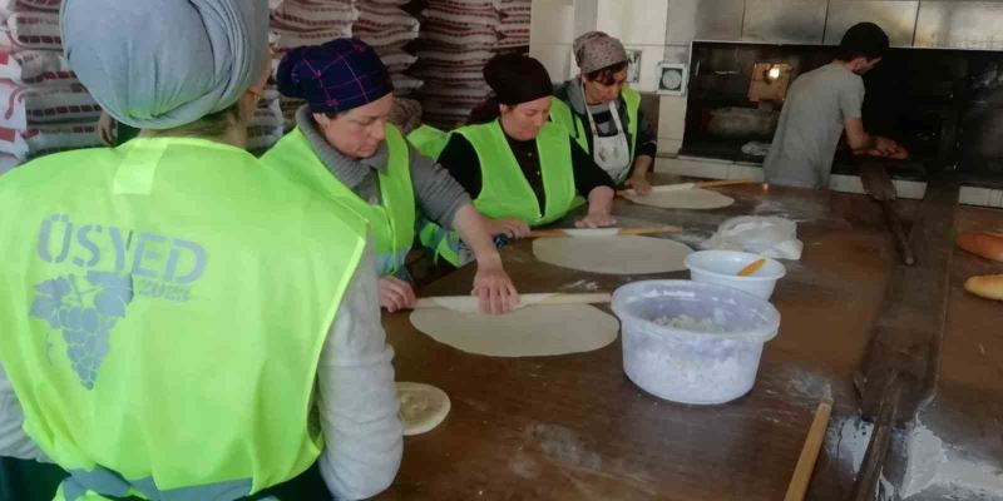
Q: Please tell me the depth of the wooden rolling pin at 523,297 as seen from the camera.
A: Roughly 8.8ft
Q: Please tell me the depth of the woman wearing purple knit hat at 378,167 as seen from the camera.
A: Roughly 9.4ft
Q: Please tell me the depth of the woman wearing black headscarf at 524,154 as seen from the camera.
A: Roughly 12.0ft
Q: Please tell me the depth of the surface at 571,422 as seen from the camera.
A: Roughly 6.7ft
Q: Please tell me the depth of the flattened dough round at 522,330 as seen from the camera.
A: Roughly 8.1ft
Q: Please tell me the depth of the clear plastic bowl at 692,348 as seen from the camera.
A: Roughly 6.9ft
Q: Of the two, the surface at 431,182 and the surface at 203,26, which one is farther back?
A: The surface at 431,182
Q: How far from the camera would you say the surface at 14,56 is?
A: Roughly 8.5ft
